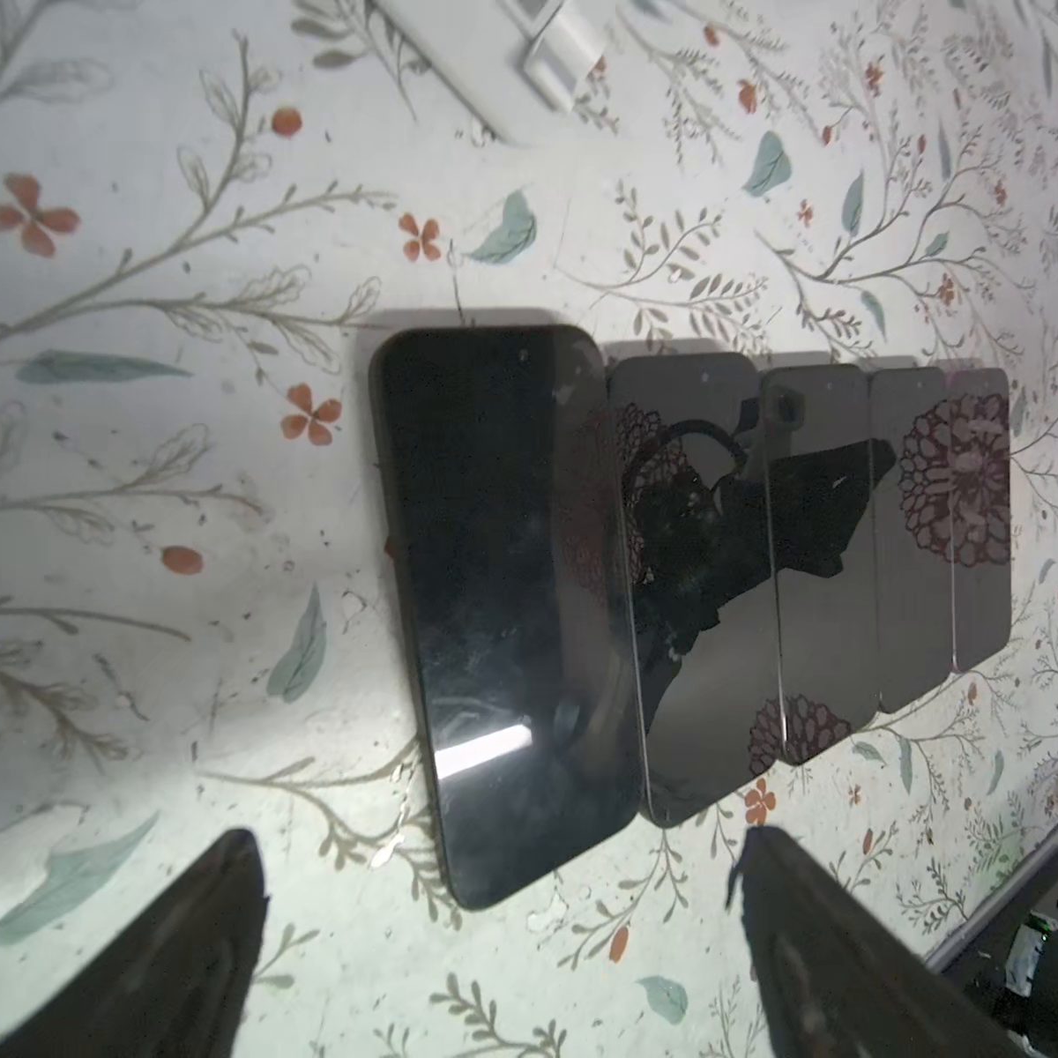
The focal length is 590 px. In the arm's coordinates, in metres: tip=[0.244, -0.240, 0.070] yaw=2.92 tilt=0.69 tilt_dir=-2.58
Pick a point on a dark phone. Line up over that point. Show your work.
Dark phone: at (491, 402)
Spot straight below the gripper: (367, 734)
Gap right in the picture ~ 0.031 m
Gap up in the picture ~ 0.081 m
Picture right, in the arm's axes = (cos(yaw), sin(yaw)) = (cos(2.92), sin(2.92)) = (-0.976, 0.220)
Picture up, in the arm's axes = (-sin(yaw), cos(yaw)) = (-0.220, -0.976)
Move = gap right * picture right + gap up * picture up = 0.031 * (-0.976, 0.220) + 0.081 * (-0.220, -0.976) = (-0.048, -0.072) m
Goal = tip + move = (0.244, -0.240) + (-0.048, -0.072) = (0.196, -0.312) m
Distance to move = sqrt((-0.048)**2 + (-0.072)**2) = 0.087 m
Already lined up (within 0.02 m)? 0.087 >= 0.02, so no
